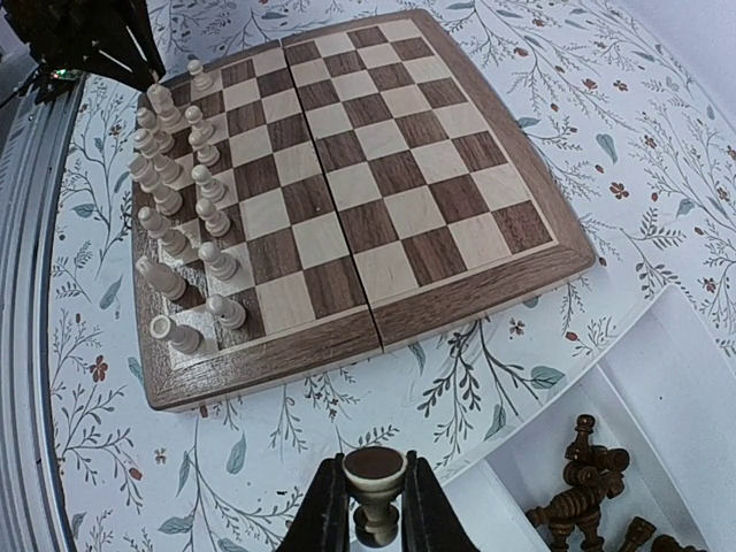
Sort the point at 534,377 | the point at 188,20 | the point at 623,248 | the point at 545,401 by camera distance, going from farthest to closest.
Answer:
the point at 188,20 > the point at 623,248 > the point at 534,377 > the point at 545,401

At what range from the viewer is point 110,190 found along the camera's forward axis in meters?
0.289

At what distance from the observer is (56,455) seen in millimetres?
206

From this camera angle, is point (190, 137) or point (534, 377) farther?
point (190, 137)

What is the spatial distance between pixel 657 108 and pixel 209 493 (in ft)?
1.624

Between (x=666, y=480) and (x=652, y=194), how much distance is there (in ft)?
0.708

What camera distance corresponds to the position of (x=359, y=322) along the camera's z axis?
0.208 meters

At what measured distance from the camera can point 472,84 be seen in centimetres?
27.3

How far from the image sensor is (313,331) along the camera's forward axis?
0.208 meters

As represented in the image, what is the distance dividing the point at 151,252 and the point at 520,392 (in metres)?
0.251

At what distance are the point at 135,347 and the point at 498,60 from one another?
38.9cm

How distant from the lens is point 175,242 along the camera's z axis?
0.225 metres

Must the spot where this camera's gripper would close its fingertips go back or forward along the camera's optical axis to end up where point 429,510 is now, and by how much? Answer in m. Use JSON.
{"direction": "back", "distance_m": 0.026}

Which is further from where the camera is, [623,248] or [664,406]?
[623,248]

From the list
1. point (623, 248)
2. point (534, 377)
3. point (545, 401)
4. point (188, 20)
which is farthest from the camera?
point (188, 20)

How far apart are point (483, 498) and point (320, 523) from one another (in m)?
0.166

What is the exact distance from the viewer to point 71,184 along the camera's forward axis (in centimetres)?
29.8

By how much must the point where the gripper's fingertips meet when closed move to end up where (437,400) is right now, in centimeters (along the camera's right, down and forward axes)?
(3.7, 2.0, 12.1)

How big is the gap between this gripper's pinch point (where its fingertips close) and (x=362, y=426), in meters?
0.123

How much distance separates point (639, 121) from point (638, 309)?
7.79 inches

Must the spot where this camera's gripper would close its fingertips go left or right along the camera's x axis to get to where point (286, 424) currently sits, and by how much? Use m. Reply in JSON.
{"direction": "left", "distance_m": 0.050}

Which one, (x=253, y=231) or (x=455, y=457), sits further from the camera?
(x=253, y=231)

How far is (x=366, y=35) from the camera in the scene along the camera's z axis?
303 mm

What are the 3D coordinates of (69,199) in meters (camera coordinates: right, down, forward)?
(-0.283, -0.070, 0.291)

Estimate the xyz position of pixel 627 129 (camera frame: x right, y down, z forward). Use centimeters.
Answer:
(23.1, -13.0, 28.4)

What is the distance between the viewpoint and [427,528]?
62 millimetres

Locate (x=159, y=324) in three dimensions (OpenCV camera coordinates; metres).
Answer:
(-0.110, 0.027, 0.183)
